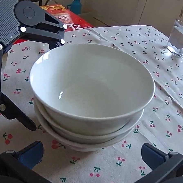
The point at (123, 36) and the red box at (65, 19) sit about 23.1cm from each other.
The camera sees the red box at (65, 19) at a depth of 50.0cm.
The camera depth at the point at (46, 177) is 14.2cm.
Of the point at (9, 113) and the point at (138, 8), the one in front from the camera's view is the point at (9, 113).
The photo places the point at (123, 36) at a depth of 40.6cm.
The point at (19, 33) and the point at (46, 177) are 16.5cm apart.
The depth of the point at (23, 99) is 20.9cm.
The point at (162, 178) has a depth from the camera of 5.7cm.
